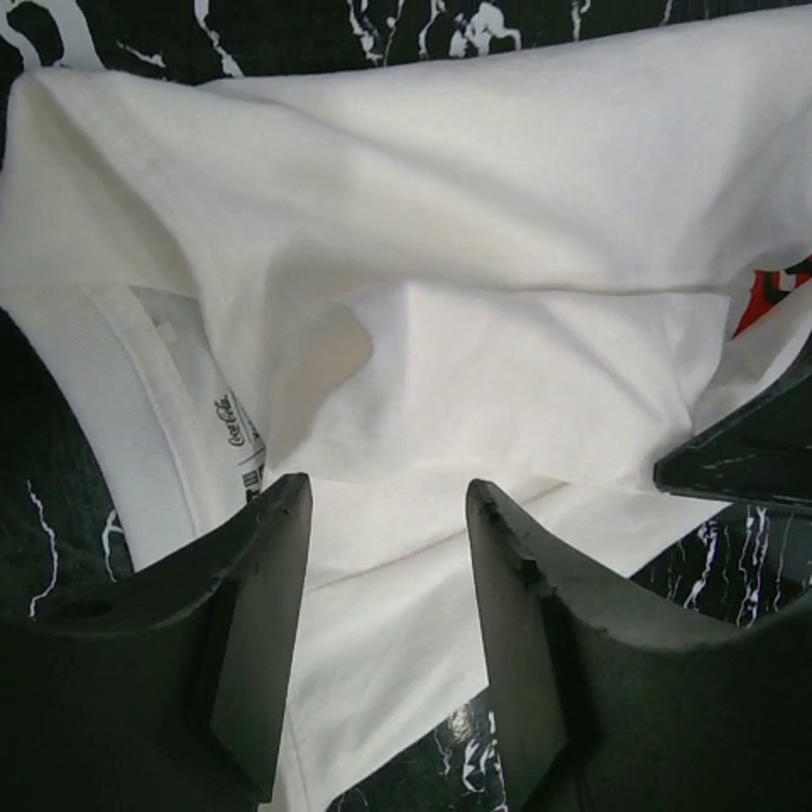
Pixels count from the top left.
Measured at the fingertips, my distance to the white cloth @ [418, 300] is 6cm.
